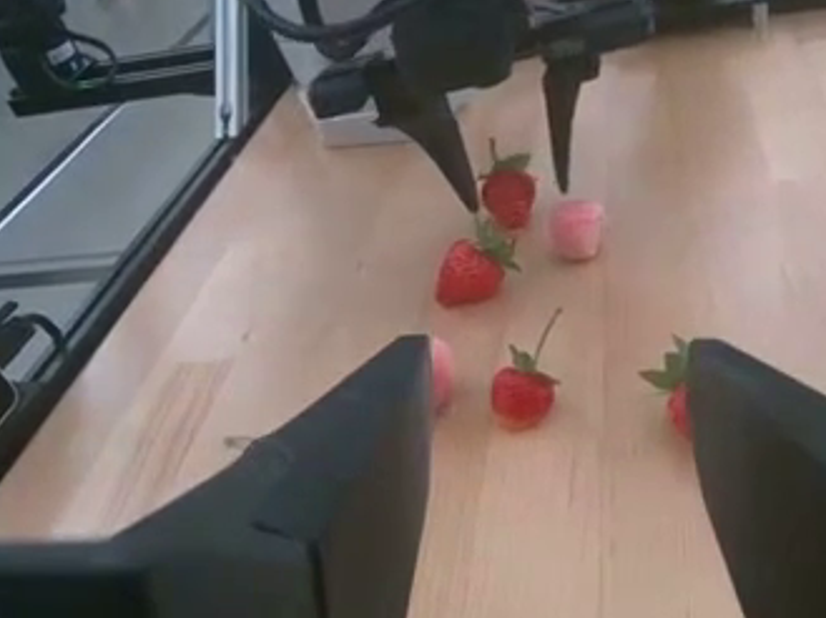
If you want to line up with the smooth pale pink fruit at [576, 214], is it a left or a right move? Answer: Right
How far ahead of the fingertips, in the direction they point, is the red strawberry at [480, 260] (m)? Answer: 0.292m
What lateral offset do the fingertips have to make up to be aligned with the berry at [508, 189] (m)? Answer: 0.003m to the left
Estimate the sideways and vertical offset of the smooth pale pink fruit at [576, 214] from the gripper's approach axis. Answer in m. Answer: 0.032m to the right / 0.078m down
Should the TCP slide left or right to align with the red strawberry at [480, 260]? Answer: Left
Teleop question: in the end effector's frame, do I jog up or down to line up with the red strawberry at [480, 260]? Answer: Down
